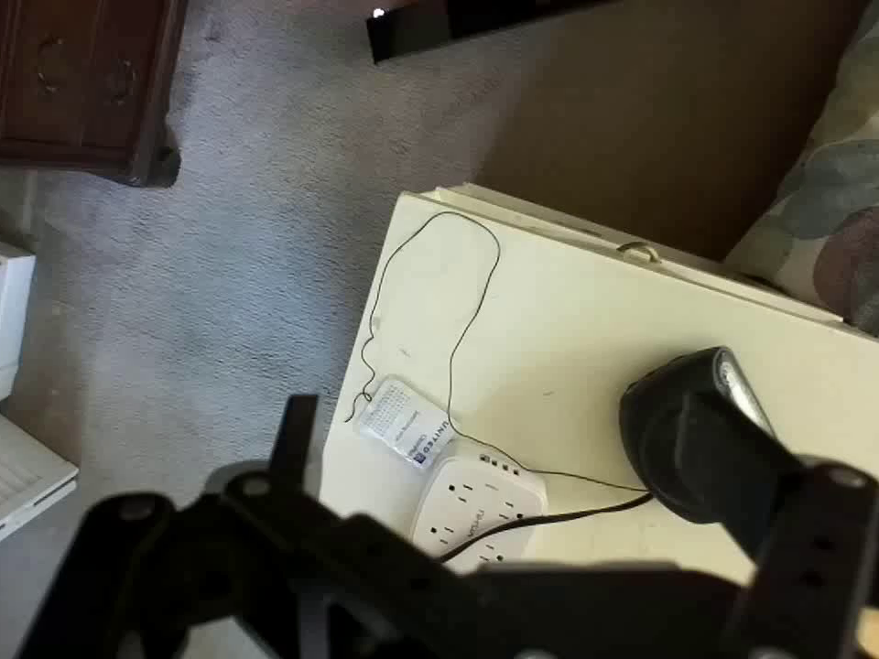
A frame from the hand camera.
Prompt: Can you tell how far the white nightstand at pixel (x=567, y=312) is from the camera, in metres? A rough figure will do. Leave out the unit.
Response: 0.56

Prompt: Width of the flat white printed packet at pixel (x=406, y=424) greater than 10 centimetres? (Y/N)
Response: N.

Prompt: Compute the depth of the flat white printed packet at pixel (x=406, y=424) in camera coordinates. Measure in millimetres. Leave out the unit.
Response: 613

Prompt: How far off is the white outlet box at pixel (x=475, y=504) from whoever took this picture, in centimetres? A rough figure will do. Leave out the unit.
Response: 58

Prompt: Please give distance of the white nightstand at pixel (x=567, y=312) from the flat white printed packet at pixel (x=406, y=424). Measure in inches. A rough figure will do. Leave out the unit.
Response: 7

